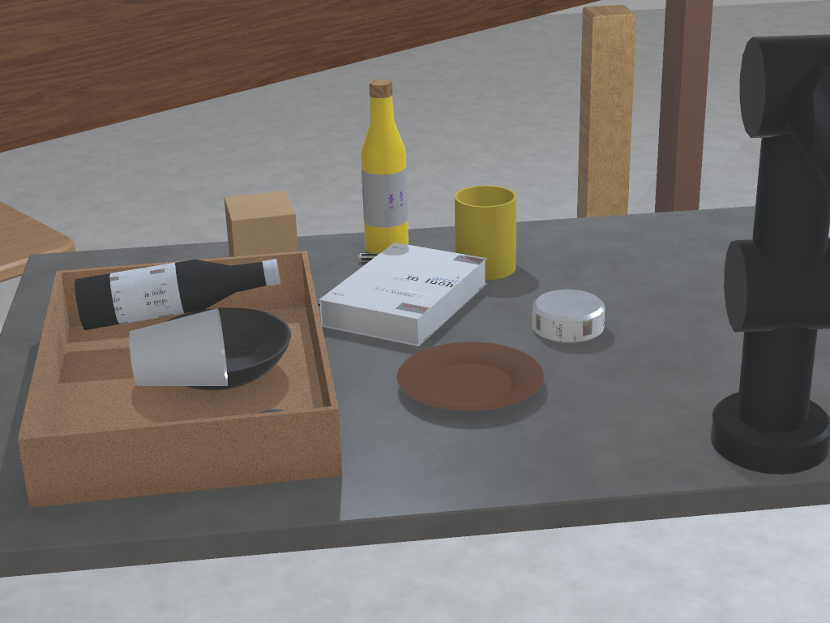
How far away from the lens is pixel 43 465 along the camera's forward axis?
1.27m

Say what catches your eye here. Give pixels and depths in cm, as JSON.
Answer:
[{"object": "plate", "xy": [470, 376], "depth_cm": 149.3}, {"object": "book", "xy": [403, 294], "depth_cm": 162.0}]

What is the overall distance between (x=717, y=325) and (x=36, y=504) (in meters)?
0.81

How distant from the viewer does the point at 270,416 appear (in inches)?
50.50

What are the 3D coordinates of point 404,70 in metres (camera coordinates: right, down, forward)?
(-0.040, -0.938, 5.257)

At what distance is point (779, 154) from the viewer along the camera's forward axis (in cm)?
119.6

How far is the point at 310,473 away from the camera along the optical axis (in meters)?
1.32

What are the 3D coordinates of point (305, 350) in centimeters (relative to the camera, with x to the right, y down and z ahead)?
(-12.7, 4.6, 156.3)

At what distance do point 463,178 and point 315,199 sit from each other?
46.5 centimetres

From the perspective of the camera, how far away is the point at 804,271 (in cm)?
123.5

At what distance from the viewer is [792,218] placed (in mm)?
1213

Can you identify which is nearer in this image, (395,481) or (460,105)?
(395,481)

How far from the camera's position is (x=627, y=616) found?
2.19 metres

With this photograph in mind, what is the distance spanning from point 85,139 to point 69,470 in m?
3.46

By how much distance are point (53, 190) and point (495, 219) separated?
2714 mm

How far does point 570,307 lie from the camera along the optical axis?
1.58 m

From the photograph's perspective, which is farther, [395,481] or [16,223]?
[16,223]

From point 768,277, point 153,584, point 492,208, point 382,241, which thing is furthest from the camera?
point 153,584
